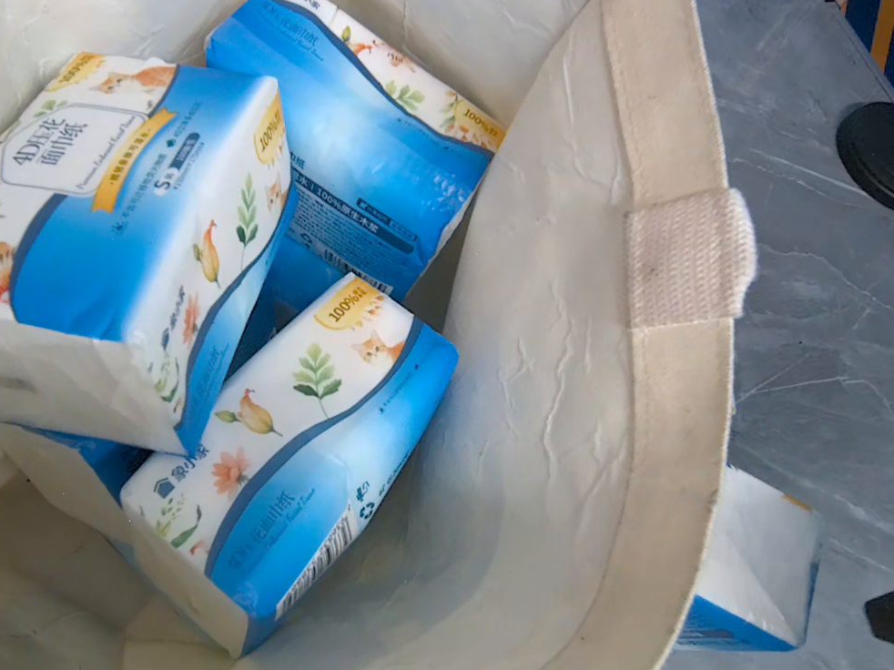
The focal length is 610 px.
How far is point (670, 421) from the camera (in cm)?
18.9
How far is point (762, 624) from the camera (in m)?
0.26
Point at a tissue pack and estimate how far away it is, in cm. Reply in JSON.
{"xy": [70, 287], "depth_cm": 17.7}
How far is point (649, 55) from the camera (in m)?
0.19
